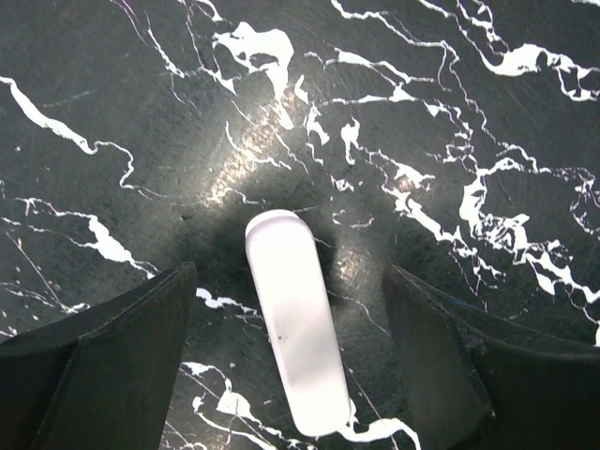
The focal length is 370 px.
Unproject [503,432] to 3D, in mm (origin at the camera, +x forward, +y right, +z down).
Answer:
(69, 40, 39)

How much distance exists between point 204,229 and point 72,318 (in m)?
0.10

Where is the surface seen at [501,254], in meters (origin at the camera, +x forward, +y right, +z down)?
(0.209, 0.119, 0.015)

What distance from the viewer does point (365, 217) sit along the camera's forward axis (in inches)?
7.82

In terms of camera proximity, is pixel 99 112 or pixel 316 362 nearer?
pixel 316 362

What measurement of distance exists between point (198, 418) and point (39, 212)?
0.448 ft

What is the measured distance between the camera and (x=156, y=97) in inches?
7.18

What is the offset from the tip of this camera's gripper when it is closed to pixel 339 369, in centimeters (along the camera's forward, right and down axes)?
(1.3, 2.3, 4.5)

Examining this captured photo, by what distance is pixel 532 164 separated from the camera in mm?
205

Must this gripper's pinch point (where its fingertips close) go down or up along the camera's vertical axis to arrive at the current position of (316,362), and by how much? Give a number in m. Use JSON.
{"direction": "down", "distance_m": 0.040}

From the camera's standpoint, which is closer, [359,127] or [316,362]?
[316,362]

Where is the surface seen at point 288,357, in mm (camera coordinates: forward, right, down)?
(157, -2, 55)

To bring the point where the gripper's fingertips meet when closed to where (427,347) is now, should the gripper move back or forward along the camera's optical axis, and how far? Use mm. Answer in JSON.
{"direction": "back", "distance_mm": 50}

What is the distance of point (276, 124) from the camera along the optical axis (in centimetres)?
18.9

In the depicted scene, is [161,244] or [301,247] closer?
[301,247]

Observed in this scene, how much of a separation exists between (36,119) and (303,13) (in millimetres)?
143

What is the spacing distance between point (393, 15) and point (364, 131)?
0.06m

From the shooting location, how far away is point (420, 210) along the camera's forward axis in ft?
0.66

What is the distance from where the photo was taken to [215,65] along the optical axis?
18.4 cm

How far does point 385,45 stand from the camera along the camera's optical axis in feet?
0.63

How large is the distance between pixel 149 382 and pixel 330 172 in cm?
13.2

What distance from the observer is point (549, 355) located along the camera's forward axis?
0.05m

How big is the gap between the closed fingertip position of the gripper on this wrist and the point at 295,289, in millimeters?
8

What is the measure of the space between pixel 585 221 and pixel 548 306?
54mm

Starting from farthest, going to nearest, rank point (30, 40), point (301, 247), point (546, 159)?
1. point (546, 159)
2. point (30, 40)
3. point (301, 247)

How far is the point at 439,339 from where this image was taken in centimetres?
9.2

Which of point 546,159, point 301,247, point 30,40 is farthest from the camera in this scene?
point 546,159
